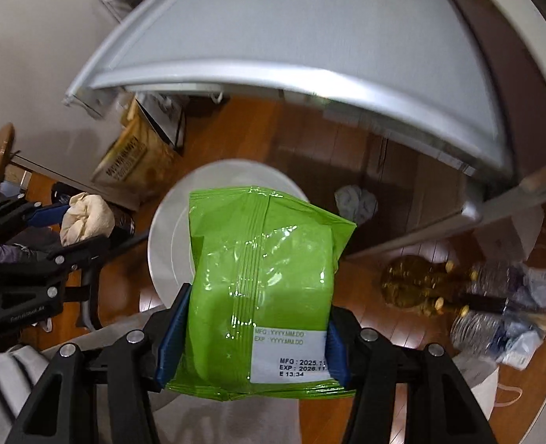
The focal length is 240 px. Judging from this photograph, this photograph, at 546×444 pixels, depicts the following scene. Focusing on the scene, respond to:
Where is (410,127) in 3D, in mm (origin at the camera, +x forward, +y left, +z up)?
(116, -81, 55)

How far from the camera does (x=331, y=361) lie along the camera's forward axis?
0.256 ft

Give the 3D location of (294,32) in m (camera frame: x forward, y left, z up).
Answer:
(0.144, -0.020, 0.146)

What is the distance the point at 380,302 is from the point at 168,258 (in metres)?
0.70

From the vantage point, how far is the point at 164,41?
6.57 inches

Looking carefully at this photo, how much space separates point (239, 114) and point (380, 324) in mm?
997

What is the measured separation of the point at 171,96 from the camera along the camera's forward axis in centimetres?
81.2

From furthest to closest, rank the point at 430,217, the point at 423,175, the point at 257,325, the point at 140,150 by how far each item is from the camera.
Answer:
the point at 140,150
the point at 423,175
the point at 430,217
the point at 257,325

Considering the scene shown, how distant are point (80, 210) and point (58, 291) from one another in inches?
3.18

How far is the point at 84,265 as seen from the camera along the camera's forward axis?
132 millimetres

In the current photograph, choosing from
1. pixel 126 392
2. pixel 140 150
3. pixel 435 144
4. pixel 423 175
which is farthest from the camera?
pixel 140 150

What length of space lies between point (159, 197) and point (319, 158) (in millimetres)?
666

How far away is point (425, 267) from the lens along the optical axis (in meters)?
0.64

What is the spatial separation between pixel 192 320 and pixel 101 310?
3.842ft

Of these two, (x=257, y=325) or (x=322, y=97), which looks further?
(x=322, y=97)

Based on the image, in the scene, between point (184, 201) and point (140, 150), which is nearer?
point (184, 201)

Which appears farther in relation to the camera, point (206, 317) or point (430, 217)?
point (430, 217)

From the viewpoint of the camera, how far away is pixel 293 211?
11.2cm

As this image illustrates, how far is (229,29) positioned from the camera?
155mm

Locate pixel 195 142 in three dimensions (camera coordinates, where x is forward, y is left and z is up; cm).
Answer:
(96.1, 32.5, 34.5)

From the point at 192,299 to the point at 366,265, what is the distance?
0.79 m

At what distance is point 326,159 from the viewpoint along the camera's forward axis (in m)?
0.88

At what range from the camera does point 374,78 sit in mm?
126
